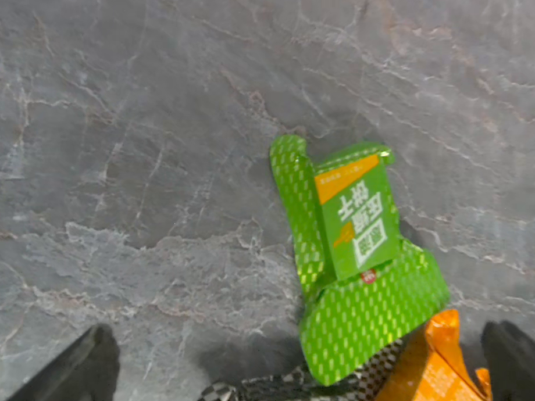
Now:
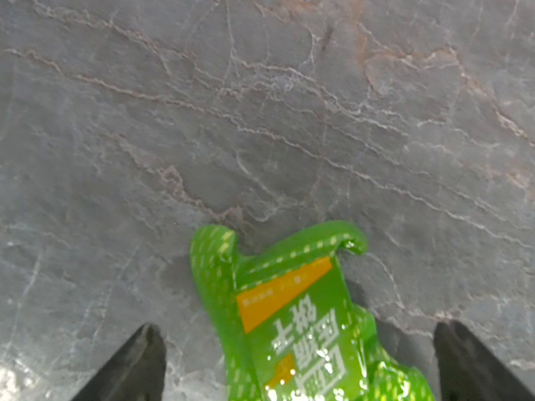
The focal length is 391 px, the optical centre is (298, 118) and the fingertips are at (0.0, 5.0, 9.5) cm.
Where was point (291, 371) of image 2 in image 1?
[351, 233]
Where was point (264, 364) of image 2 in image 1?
[332, 227]
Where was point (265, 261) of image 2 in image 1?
[327, 161]
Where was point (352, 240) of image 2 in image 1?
[386, 151]
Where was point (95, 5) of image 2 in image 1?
out of view
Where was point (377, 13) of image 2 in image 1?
out of view
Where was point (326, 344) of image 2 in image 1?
[374, 216]
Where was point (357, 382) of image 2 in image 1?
[393, 246]
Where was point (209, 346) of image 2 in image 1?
[281, 226]
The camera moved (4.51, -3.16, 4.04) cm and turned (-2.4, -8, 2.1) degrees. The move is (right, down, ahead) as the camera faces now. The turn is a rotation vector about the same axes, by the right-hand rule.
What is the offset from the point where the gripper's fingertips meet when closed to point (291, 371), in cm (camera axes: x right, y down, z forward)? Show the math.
In image 1: (351, 233)
Lens distortion: small
Without the rotation = (351, 233) rotated by (2.4, 8, -2.1) degrees = (411, 215)
Shift in y = 215 − 371 = -156 px
Pixels from centre = 215 − 118 = 97 px
Depth = (focal length × move down − pixels from centre × move ahead) ÷ shift = (391 × (-3.16) − 97 × 4.04) ÷ (-156) = (-1235.56 − 391.88) ÷ (-156) = -1627.44 ÷ (-156) = 10.4 cm
Right of the camera ≈ -0.2 cm
Down from the camera ≈ 6.3 cm
From the fingertips = (right, down, depth) − fingertips = (-0.2, 6.3, 10.4) − (0.0, 5.0, 9.5) = (-0.2, 1.3, 0.9) cm
Between the fingers? maybe
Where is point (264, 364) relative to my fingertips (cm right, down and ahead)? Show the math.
In image 1: (332, 227)
Lens distortion: small
Without the rotation = (332, 227) rotated by (2.4, 8, -2.1) degrees = (391, 209)
Shift in y = 209 − 364 = -155 px
Pixels from centre = 209 − 118 = 91 px
Depth = (focal length × move down − pixels from centre × move ahead) ÷ shift = (391 × (-3.16) − 91 × 4.04) ÷ (-155) = (-1235.56 − 367.64) ÷ (-155) = -1603.2 ÷ (-155) = 10.3 cm
Right of the camera ≈ -0.9 cm
Down from the camera ≈ 6.0 cm
From the fingertips = (right, down, depth) − fingertips = (-0.9, 6.0, 10.3) − (0.0, 5.0, 9.5) = (-0.9, 1.0, 0.8) cm
Between the fingers? maybe
